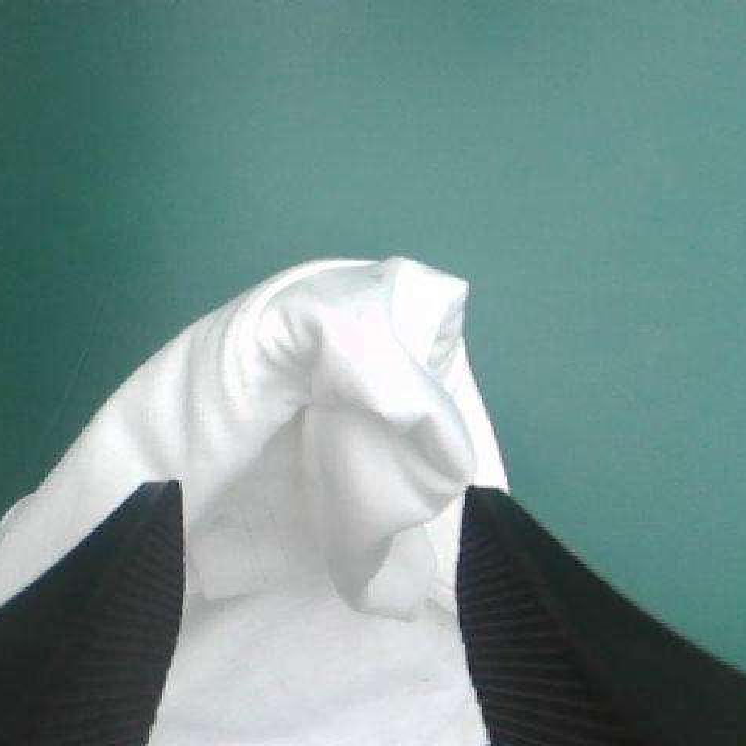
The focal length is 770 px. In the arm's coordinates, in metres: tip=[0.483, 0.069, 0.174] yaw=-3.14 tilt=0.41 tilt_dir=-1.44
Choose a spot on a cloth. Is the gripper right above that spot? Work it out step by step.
Cloth: at (316, 415)
Where the gripper would land: (325, 512)
Error right in the image ≈ -0.002 m
Error up in the image ≈ 0.019 m
Image right, in the arm's axes = (cos(yaw), sin(yaw)) = (cos(-3.14), sin(-3.14)) = (-1.000, -0.002)
Image up, in the arm's axes = (-sin(yaw), cos(yaw)) = (0.002, -1.000)
Move = error right × image right + error up × image up = -0.002 × (-1.000, -0.002) + 0.019 × (0.002, -1.000) = (0.002, -0.019) m
Goal = tip + move = (0.483, 0.069) + (0.002, -0.019) = (0.485, 0.050) m
Length of the move = √(0.002² + (-0.019)²) = 0.019 m
Lined up (within 0.02 m)? 0.019 < 0.02, so yes
